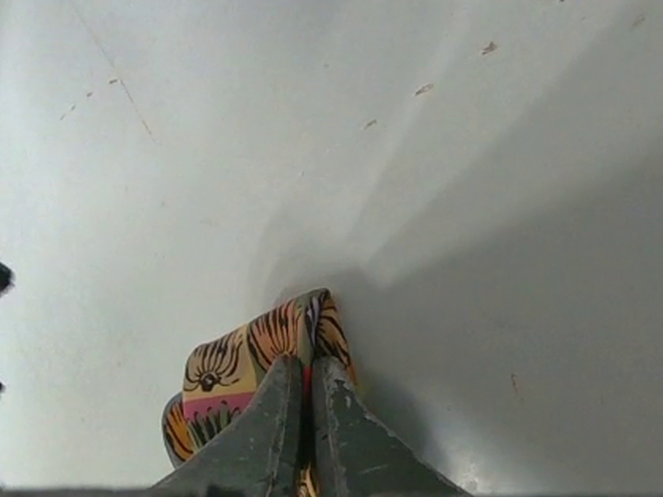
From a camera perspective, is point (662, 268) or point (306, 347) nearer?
point (662, 268)

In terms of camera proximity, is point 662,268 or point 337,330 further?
point 337,330

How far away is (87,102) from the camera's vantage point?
233 millimetres

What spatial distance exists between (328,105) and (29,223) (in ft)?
0.651

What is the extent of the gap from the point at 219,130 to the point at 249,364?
62 mm

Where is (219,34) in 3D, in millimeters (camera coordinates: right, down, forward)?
(-28, -53, 171)

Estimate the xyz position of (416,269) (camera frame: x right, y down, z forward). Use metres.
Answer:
(0.016, 0.004, 0.133)

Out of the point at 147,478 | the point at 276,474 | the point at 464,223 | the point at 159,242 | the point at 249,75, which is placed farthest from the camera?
the point at 147,478

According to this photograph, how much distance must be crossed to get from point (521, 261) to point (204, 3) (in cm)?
10.8

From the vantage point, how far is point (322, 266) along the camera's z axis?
6.06 inches

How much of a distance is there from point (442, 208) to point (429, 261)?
0.011m

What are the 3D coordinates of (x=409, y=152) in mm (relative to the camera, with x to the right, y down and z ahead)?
(15, -18, 131)

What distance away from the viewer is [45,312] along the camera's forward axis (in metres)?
0.293

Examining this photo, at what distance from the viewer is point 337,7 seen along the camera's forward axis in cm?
14.0

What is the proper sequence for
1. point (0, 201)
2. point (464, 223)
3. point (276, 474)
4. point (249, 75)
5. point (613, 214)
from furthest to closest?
point (0, 201) > point (249, 75) > point (464, 223) > point (613, 214) > point (276, 474)

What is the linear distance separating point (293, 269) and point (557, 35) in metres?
0.079

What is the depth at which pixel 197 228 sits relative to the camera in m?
0.191

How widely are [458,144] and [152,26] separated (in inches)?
4.40

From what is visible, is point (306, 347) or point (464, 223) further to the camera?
point (306, 347)

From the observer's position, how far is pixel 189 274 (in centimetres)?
19.8

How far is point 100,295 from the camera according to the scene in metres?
0.246

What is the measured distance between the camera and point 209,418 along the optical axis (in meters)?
0.155

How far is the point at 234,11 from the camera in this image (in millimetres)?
165
